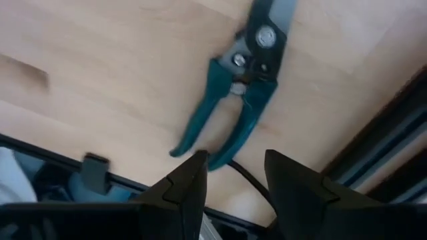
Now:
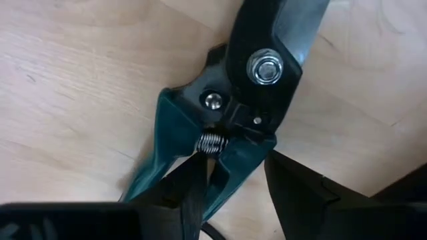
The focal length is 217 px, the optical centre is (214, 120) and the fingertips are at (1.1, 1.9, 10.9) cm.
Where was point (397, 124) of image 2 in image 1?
[355, 73]
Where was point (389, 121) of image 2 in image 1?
[348, 70]
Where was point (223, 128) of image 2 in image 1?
[246, 77]
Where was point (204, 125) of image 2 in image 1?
[234, 77]
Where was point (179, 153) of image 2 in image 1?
[221, 95]
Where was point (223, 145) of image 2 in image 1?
[246, 88]
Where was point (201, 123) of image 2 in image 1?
[233, 76]
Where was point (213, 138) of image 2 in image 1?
[240, 85]
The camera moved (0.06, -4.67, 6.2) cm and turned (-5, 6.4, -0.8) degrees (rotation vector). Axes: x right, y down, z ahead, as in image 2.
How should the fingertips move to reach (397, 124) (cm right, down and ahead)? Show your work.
Same point in image 1: (355, 73)
Lens distortion: small
With the camera's turn undone = (355, 73) rotated by (5, -6.4, 0.8) degrees = (326, 58)
Shift in x = 326 − 397 = -71 px
Pixels from centre = 326 − 214 = 112 px
Depth = (focal length × move right − pixels from centre × move ahead) ÷ shift = (217 × 0.06 − 112 × 6.2) ÷ (-71) = (13.02 − 694.4) ÷ (-71) = -681.38 ÷ (-71) = 9.6 cm
Right of the camera ≈ 8.3 cm
Down from the camera ≈ 0.2 cm
From the fingertips = (right, down, depth) − fingertips = (8.3, 0.2, 9.6) − (1.1, 1.9, 10.9) = (7.2, -1.7, -1.3) cm
If I closed now, would that point be between the fingertips? no
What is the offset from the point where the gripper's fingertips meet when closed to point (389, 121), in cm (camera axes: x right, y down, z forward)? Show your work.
Same point in image 1: (348, 70)
Lens distortion: small
With the camera's turn undone = (348, 70) rotated by (5, -6.4, 0.8) degrees = (320, 55)
Shift in x = 320 − 389 = -69 px
Pixels from centre = 320 − 214 = 106 px
Depth = (focal length × move right − pixels from centre × move ahead) ÷ shift = (217 × 0.06 − 106 × 6.2) ÷ (-69) = (13.02 − 657.2) ÷ (-69) = -644.18 ÷ (-69) = 9.3 cm
Right of the camera ≈ 7.7 cm
Down from the camera ≈ 0.0 cm
From the fingertips = (right, down, depth) − fingertips = (7.7, 0.0, 9.3) − (1.1, 1.9, 10.9) = (6.6, -1.9, -1.6) cm
If I closed now, would that point be between the fingertips? no
